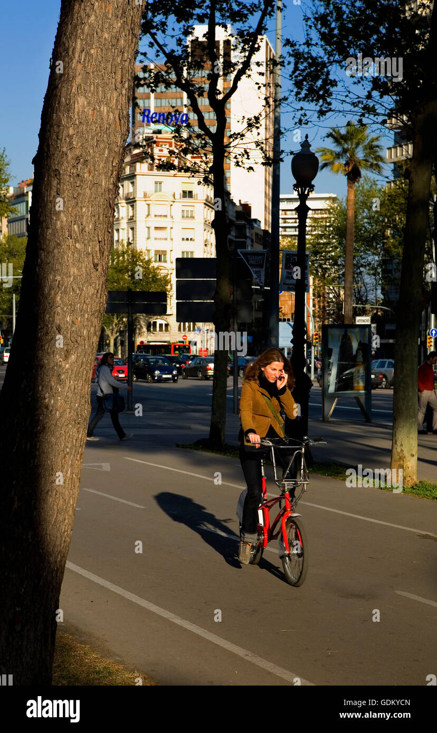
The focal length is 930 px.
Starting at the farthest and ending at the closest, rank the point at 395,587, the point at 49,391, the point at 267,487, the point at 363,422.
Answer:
the point at 363,422
the point at 267,487
the point at 395,587
the point at 49,391

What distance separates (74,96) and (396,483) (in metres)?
9.90

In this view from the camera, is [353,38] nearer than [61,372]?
No

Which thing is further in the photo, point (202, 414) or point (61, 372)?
point (202, 414)

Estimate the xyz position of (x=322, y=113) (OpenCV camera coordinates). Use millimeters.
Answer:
(1578, -3858, 14164)

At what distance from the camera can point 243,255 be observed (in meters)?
23.6

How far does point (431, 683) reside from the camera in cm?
514

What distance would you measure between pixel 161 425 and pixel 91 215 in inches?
775

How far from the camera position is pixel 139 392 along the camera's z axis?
40.7m

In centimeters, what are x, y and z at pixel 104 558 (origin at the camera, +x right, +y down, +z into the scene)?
(-102, 172, 832)

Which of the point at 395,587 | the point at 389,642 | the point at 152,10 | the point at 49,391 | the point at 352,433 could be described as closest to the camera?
the point at 49,391

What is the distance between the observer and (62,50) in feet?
13.1

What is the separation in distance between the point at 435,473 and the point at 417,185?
177 inches

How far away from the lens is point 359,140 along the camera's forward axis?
48.5 metres

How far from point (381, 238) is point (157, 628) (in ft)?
209

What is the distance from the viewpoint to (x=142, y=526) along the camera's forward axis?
9.98m

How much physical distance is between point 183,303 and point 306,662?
1371cm

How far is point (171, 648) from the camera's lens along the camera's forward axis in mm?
5727

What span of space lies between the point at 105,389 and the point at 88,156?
15.0 meters

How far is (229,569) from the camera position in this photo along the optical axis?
8.05 m

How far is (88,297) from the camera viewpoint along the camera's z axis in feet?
13.1

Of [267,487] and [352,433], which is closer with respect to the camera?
[267,487]

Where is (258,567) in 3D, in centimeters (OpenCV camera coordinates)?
(36, 177, 819)
